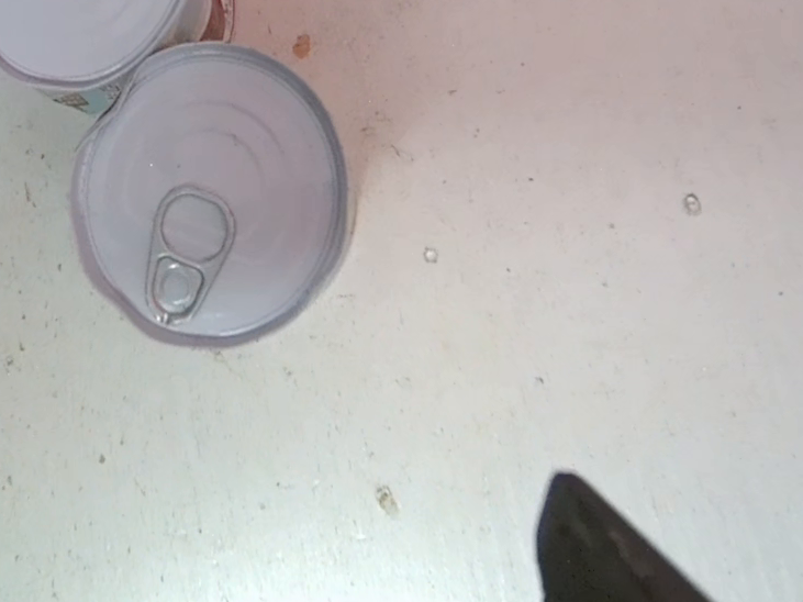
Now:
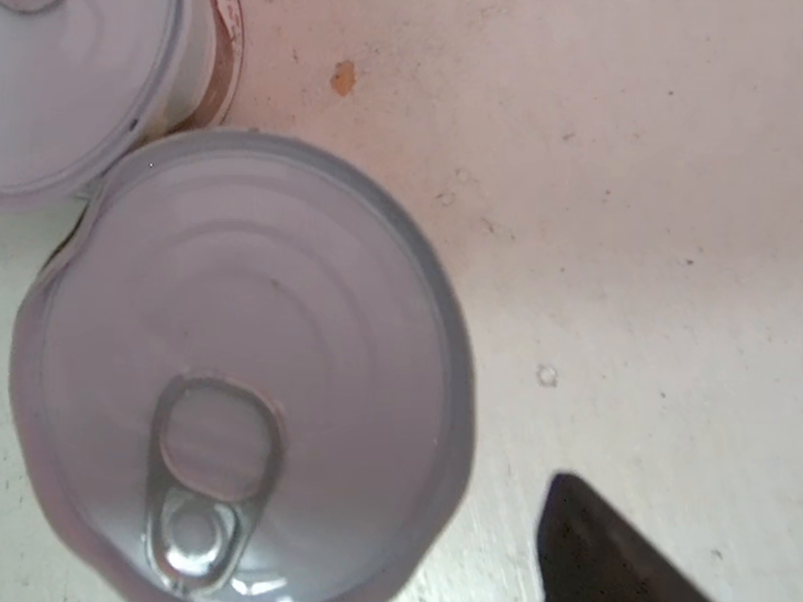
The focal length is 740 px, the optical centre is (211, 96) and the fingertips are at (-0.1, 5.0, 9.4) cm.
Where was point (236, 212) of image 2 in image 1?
[213, 94]
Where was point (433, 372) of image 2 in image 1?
[326, 189]
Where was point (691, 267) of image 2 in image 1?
[531, 183]
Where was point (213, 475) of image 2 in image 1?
[190, 250]
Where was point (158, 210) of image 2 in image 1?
[166, 91]
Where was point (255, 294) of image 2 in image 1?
[222, 143]
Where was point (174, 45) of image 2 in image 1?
out of view
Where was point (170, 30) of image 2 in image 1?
out of view
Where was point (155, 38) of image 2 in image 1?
out of view
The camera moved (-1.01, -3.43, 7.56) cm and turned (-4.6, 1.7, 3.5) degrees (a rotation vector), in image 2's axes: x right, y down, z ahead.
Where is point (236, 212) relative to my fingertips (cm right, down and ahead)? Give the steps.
Same point in image 1: (213, 94)
Lens distortion: small
With the camera's turn undone = (213, 94) rotated by (4.6, -1.7, -3.5) degrees = (189, 35)
Disparity in y = 35 - 212 = -177 px
Pixels from centre = 35 - 96 = -61 px
Depth = (focal length * move down - pixels from centre * move ahead) / disparity = (740 * (-3.43) - (-61) * 7.56) / (-177) = (-2538.2 - (-461.16)) / (-177) = -2077.04 / (-177) = 11.7 cm
Right of the camera = (x - centre x) * depth / focal length = (236 - 211) * 11.7 / 740 = 0.4 cm
Down from the camera = (y - centre y) * depth / focal length = (212 - 96) * 11.7 / 740 = 1.8 cm
From the fingertips = (right, down, depth) - fingertips = (0.4, 1.8, 11.7) - (-0.1, 5.0, 9.4) = (0.5, -3.2, 2.3) cm
If I closed now, would that point be between the fingertips? no
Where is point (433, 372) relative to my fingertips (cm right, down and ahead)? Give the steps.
Same point in image 1: (326, 189)
Lens distortion: small
With the camera's turn undone = (326, 189) rotated by (4.6, -1.7, -3.5) degrees = (307, 122)
Disparity in y = 122 - 372 = -250 px
Pixels from centre = 122 - 96 = 26 px
Depth = (focal length * move down - pixels from centre * move ahead) / disparity = (740 * (-3.43) - 26 * 7.56) / (-250) = (-2538.2 - 196.56) / (-250) = -2734.76 / (-250) = 10.9 cm
Right of the camera: about 3.3 cm
Down from the camera: about 3.9 cm
From the fingertips = (right, down, depth) - fingertips = (3.3, 3.9, 10.9) - (-0.1, 5.0, 9.4) = (3.4, -1.1, 1.5) cm
If I closed now, would that point be between the fingertips? no
